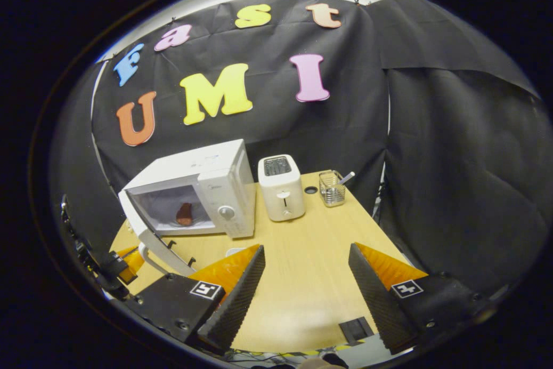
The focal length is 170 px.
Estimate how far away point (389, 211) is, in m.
1.03
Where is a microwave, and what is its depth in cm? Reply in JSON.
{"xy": [188, 197], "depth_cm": 57.2}
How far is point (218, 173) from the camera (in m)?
0.35
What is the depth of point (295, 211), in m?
0.52
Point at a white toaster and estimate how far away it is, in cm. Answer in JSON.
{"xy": [278, 169], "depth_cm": 54.2}
